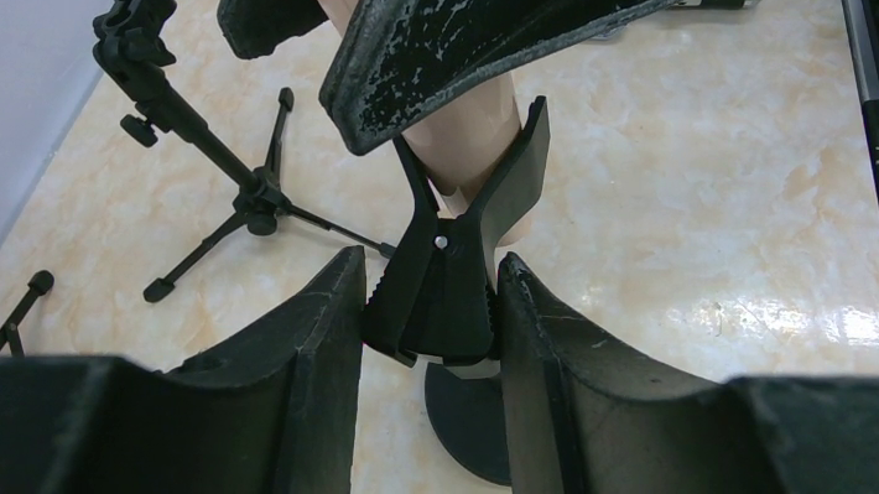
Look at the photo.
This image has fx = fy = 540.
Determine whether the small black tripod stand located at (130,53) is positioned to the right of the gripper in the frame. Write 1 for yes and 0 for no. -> 0
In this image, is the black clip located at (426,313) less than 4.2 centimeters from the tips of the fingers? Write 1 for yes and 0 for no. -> 1
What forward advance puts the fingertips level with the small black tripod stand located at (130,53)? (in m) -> Close to 0.155 meters.
